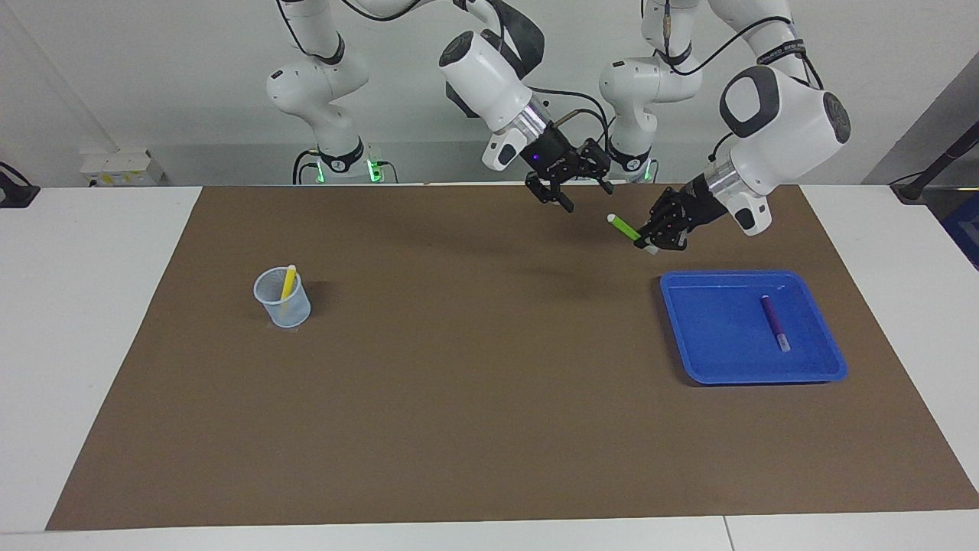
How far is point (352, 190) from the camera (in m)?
1.220
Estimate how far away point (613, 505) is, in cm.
79.6
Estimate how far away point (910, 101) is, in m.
1.842
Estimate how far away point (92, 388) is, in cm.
89.9
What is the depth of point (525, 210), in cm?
119.2
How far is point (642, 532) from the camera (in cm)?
77.4
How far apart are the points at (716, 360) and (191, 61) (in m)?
1.833
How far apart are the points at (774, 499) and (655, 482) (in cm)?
20.1
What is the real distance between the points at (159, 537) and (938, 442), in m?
1.380
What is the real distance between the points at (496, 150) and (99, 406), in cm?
87.4
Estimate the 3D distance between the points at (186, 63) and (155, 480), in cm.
139.8
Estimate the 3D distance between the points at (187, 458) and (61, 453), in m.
0.222
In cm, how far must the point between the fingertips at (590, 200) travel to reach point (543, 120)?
18.5
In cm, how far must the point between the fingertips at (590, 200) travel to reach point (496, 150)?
21.2
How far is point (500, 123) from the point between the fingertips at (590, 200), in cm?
23.0
